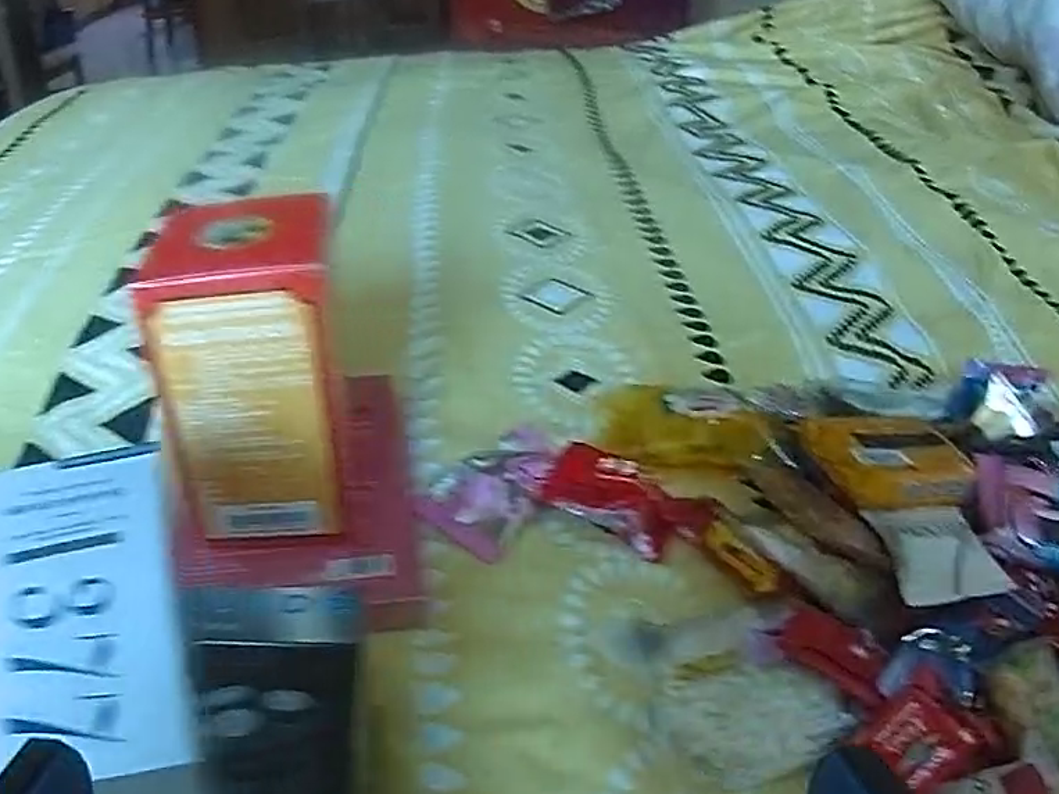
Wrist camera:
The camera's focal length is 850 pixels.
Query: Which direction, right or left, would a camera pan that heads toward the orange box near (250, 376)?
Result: left
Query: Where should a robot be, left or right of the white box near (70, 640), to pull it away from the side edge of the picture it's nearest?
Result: right
